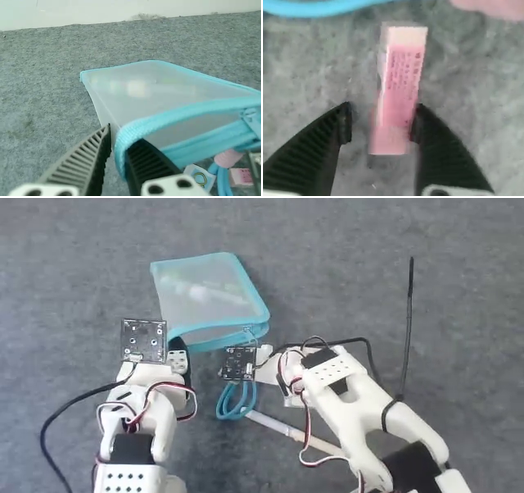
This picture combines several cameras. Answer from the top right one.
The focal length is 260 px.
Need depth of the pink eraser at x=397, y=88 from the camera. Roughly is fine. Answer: Roughly 11 centimetres
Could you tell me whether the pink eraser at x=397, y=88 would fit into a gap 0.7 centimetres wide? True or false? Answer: False
